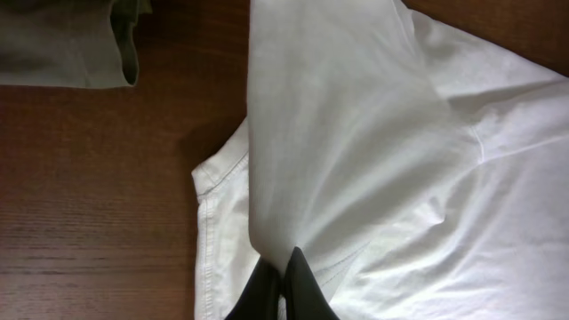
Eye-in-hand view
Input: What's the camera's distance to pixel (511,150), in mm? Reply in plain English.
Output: In camera coordinates, pixel (511,150) has a depth of 272 millimetres.
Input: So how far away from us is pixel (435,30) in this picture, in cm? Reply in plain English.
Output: Looking through the camera, pixel (435,30) is about 23 centimetres away.
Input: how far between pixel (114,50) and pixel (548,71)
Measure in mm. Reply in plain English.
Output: The distance separating pixel (114,50) and pixel (548,71) is roughly 348 millimetres.
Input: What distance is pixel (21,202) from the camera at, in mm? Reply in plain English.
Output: Seen from the camera, pixel (21,202) lies at a depth of 198 millimetres.
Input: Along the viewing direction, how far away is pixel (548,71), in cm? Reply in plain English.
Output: Pixel (548,71) appears at a camera distance of 26 centimetres.
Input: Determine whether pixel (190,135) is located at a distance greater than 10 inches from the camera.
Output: no
